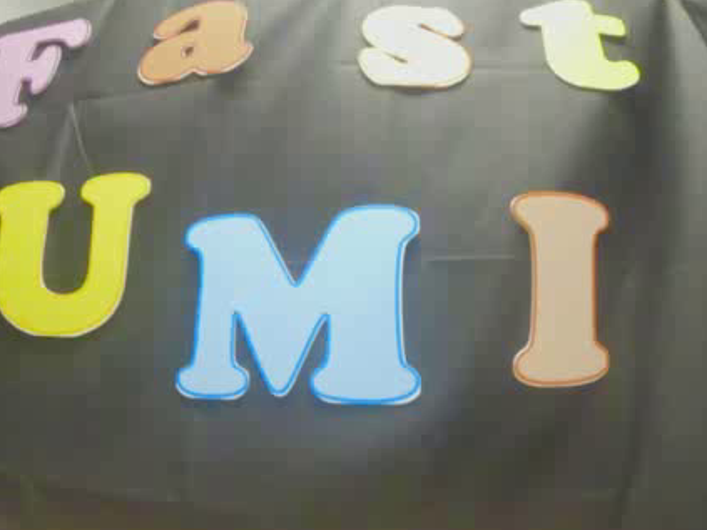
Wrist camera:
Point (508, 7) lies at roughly 94cm from the camera.
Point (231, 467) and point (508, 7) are 107cm apart.
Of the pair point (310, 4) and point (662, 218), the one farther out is point (310, 4).
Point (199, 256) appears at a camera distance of 79cm.
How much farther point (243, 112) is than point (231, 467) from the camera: 17cm.
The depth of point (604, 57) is 88cm.
